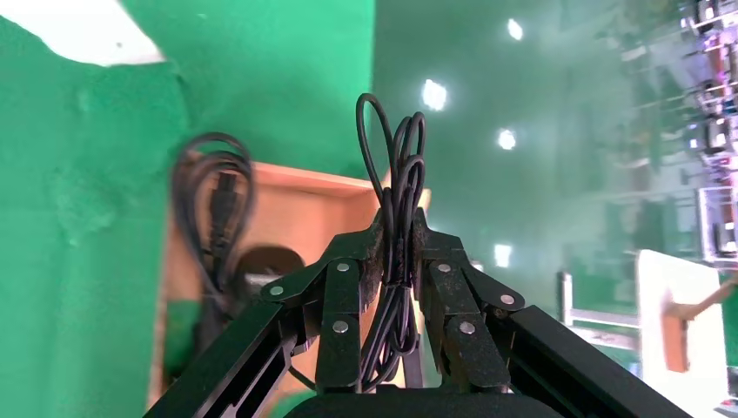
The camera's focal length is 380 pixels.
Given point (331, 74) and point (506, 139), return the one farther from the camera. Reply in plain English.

Of point (331, 74) and point (506, 139), the more remote from the camera is point (506, 139).

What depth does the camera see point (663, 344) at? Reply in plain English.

In this image, the depth of point (663, 344) is roughly 1.06 metres.

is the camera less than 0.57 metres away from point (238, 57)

Yep

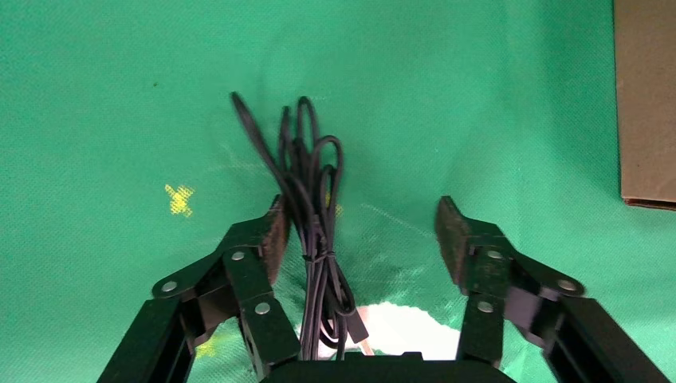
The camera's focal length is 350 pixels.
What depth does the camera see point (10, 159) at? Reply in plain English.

In this image, the depth of point (10, 159) is roughly 0.15 metres.

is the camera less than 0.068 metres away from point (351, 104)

Nope

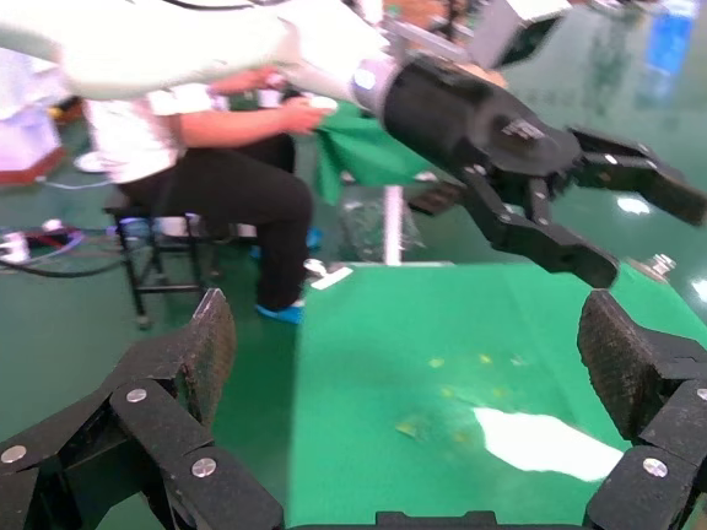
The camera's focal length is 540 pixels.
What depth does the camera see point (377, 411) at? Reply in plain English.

In this image, the depth of point (377, 411) is roughly 0.65 metres.

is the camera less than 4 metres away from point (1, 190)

Yep

